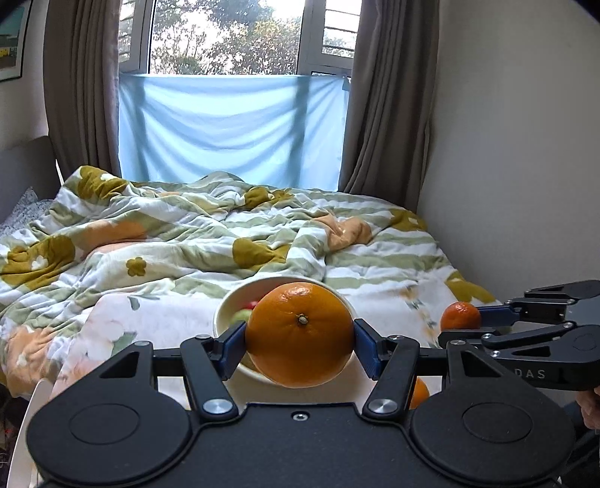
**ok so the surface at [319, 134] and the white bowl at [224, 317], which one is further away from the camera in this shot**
the surface at [319, 134]

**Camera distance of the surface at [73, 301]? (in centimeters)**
56.6 centimeters

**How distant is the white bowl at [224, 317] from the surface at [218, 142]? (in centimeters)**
127.3 centimeters

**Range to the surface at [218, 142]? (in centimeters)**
135.6 centimeters

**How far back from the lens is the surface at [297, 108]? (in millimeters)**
1312 millimeters

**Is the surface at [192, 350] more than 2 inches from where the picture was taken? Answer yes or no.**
yes

